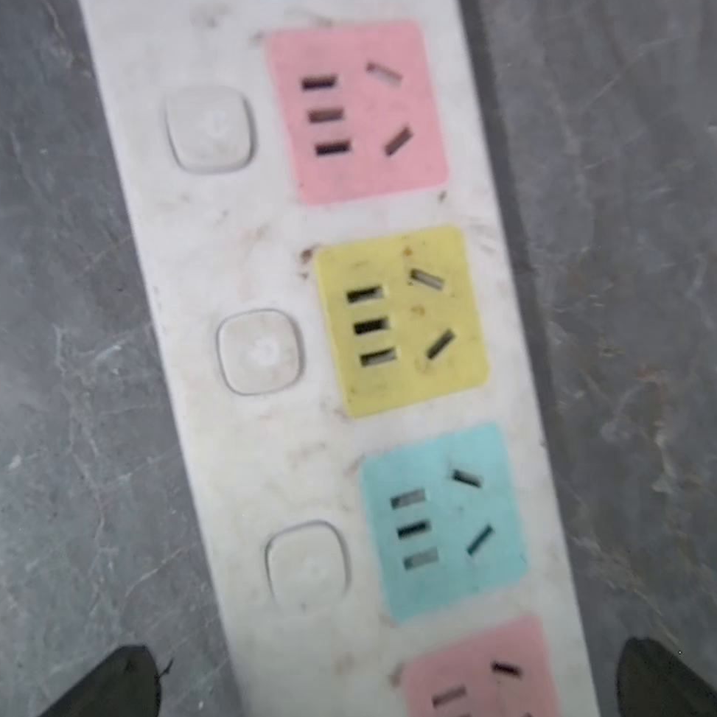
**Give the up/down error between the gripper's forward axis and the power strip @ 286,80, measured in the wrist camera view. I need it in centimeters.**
9.4 centimetres up

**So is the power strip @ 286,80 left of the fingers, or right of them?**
left

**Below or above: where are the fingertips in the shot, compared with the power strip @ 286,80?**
below

